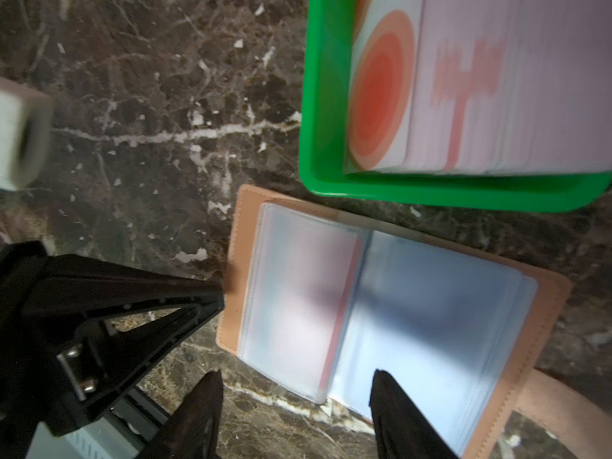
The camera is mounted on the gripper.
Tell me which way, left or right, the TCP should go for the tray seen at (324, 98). Right.
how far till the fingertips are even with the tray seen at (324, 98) 6.2 cm.
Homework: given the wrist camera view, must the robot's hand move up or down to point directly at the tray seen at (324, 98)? Up.
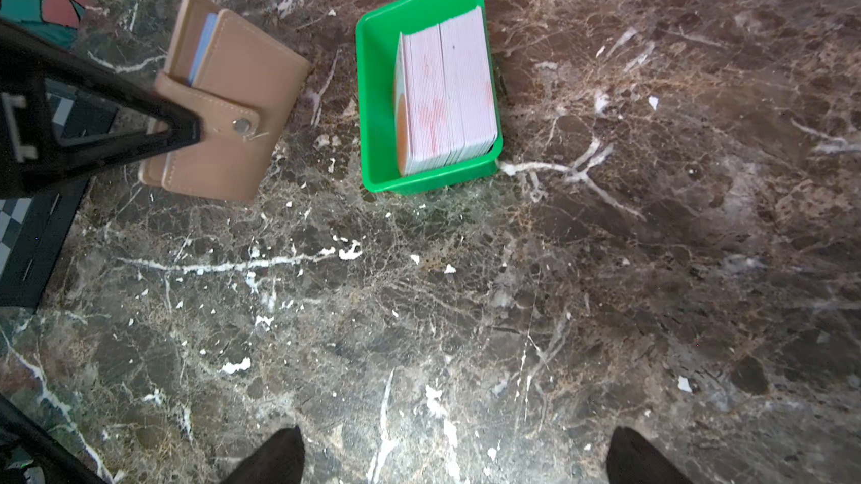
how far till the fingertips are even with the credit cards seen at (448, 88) 17.0 cm.
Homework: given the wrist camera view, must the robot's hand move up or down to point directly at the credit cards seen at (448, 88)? Up.
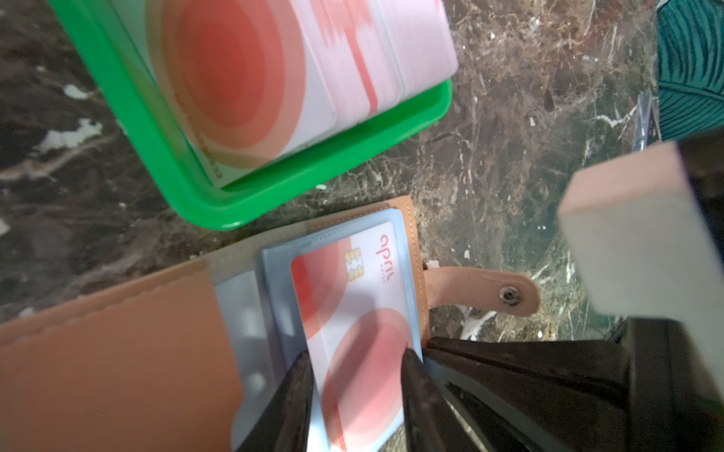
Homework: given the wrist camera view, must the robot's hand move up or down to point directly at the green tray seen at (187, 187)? Up.
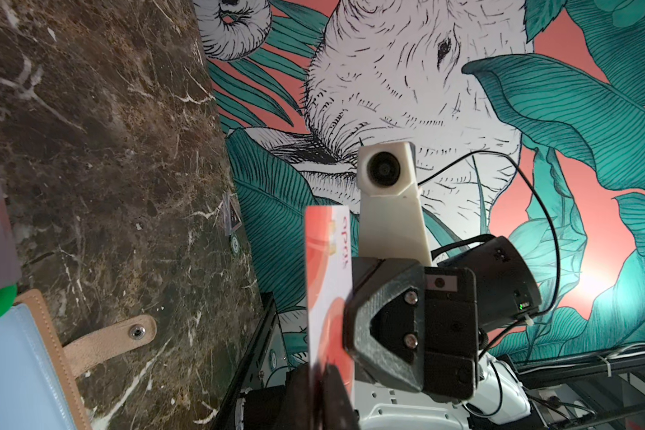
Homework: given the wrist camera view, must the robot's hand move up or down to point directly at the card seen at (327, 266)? Up.
